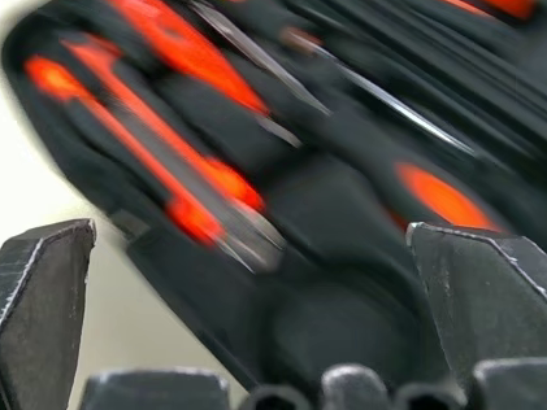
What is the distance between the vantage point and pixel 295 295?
17.0cm

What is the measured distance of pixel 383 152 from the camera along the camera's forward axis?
194 millimetres

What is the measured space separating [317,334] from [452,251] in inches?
3.28

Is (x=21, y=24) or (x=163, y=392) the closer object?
(x=163, y=392)

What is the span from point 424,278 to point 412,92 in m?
0.133

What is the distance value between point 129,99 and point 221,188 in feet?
0.204

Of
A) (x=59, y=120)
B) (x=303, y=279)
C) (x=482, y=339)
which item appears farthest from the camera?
(x=59, y=120)

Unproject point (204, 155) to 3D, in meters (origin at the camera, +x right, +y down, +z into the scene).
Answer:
(-0.027, -0.019, 0.197)

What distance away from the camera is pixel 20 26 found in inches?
9.00

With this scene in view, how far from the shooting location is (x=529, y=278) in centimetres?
7.0

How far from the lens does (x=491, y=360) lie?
78 millimetres

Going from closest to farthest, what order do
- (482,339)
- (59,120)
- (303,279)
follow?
(482,339), (303,279), (59,120)

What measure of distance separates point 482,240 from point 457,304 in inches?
0.53

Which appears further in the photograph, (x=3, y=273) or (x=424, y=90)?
(x=424, y=90)

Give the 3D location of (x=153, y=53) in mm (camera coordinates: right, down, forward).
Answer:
(-55, -69, 233)

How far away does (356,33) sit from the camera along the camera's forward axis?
229 millimetres

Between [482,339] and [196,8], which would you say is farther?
[196,8]

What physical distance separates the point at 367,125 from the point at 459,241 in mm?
121

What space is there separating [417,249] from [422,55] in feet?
0.440

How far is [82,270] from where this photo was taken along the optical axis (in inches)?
3.61

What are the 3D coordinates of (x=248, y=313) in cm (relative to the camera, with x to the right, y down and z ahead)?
(-0.8, 3.5, 16.4)

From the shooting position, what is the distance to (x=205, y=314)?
160 millimetres

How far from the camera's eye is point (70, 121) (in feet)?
0.686
